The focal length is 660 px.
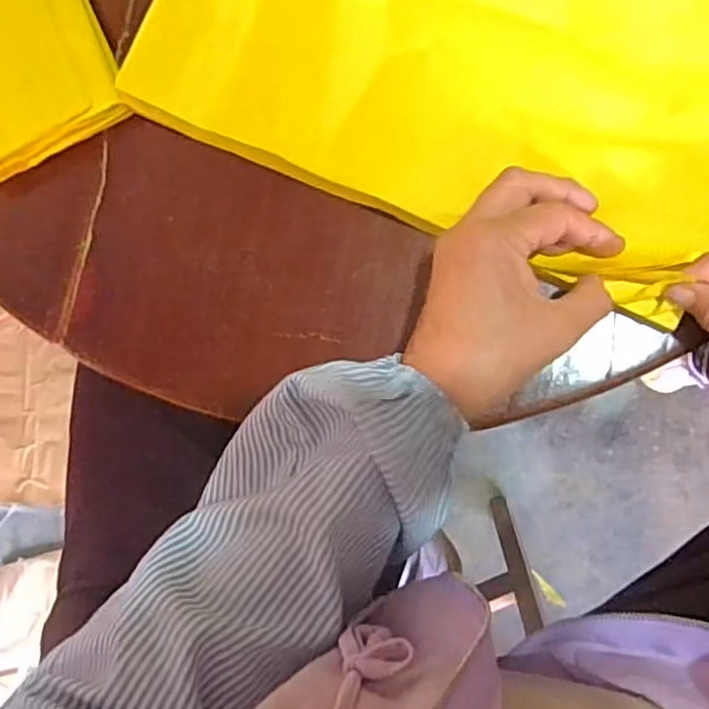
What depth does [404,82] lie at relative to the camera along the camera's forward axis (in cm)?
37.7

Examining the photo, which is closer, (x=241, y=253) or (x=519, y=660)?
(x=519, y=660)

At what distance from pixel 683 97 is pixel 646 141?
3.1cm

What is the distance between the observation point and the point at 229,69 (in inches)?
15.36

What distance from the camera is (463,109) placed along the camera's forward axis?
14.70 inches

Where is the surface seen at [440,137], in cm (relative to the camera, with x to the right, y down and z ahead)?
(5.1, -12.7, 37.4)

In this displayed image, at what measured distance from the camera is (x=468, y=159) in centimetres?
37.1

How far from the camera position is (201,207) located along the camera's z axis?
0.41 meters

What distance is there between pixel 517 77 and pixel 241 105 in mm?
162

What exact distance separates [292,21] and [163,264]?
0.17m

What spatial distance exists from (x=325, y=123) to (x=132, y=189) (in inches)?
5.23

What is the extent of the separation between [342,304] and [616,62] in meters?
0.21

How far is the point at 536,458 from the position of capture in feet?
2.83

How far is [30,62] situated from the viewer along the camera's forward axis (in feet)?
1.36

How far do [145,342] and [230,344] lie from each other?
0.05 metres

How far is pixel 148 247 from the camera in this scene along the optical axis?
1.367 ft

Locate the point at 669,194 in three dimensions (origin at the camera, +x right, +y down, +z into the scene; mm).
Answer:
(174, -89, 350)

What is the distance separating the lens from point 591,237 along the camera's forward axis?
0.34 meters

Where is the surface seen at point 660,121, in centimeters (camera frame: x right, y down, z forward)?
(17.1, -13.1, 35.3)
